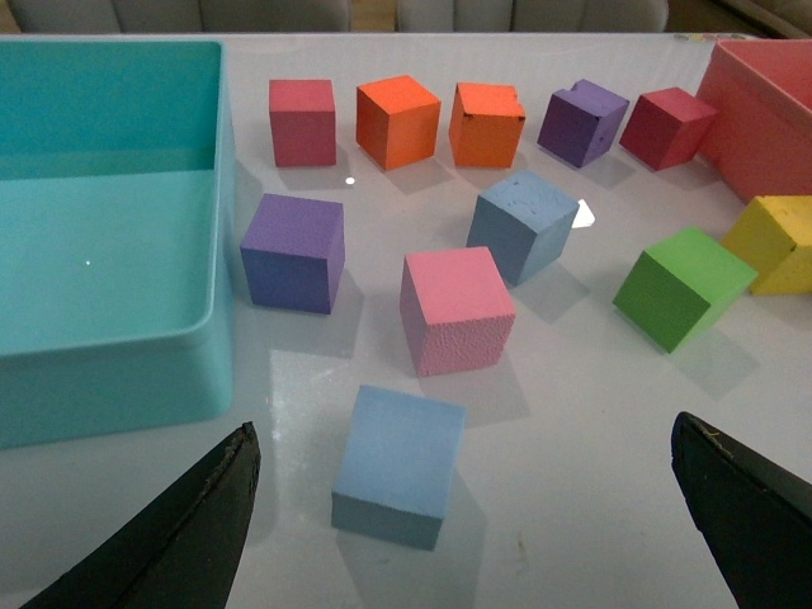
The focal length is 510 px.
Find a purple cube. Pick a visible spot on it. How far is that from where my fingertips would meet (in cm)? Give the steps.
Where the fingertips would meet: pixel (450, 418), depth: about 10.2 cm
Purple cube: pixel (292, 248), depth: about 33.3 cm
Ahead = object depth - fingertip depth = 33.3 - 10.2 = 23.1 cm
Right of the fingertips: about -8.4 cm
Down from the fingertips: about -6.3 cm
Straight-line distance = sqrt(ahead^2 + right^2 + down^2) = sqrt(23.1^2 + (-8.4)^2 + (-6.3)^2) = 25.4 cm
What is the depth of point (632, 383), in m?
0.367
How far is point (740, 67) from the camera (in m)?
0.500
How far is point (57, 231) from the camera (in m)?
0.413
